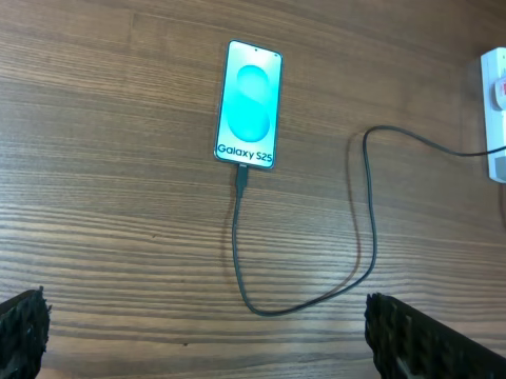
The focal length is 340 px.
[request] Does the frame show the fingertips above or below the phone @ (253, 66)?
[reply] Below.
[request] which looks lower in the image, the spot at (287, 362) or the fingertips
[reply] The spot at (287, 362).
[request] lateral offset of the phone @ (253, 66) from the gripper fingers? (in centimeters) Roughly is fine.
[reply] Right by 5 cm.
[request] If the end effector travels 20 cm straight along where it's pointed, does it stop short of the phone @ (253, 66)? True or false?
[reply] True.
